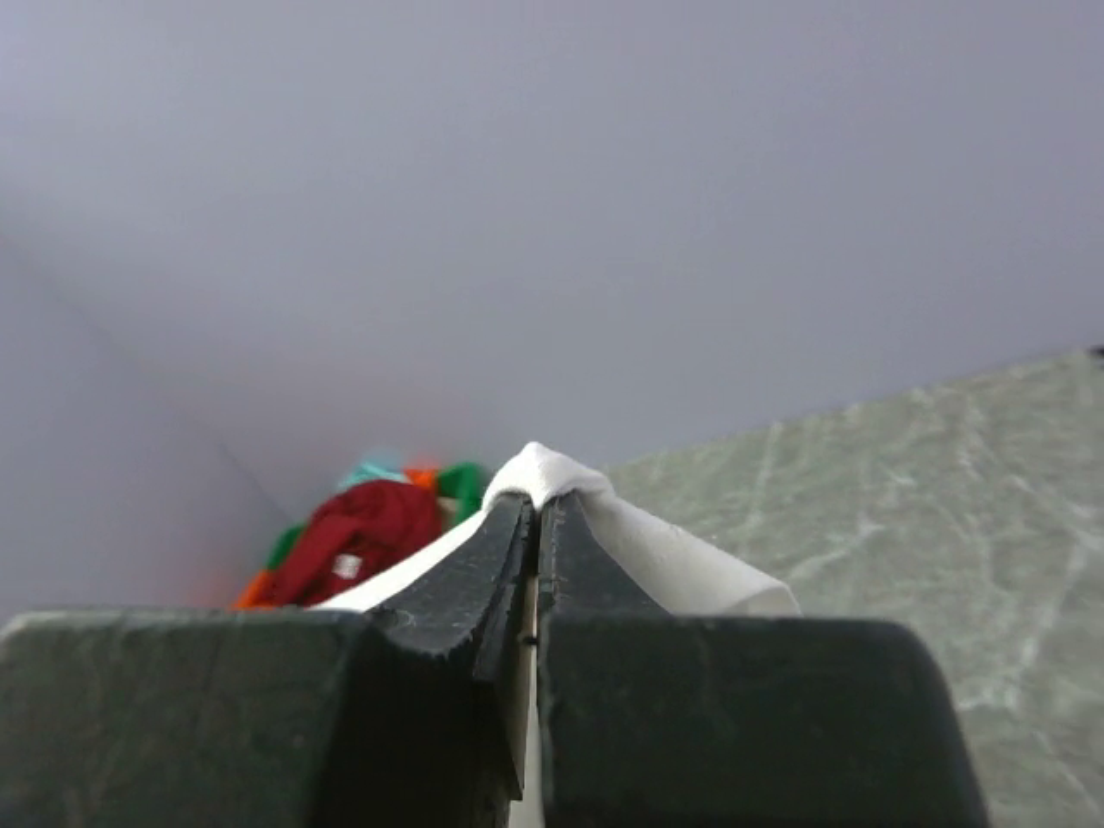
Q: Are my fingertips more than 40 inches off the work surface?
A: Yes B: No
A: B
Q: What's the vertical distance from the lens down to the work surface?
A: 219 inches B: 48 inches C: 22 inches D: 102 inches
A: C
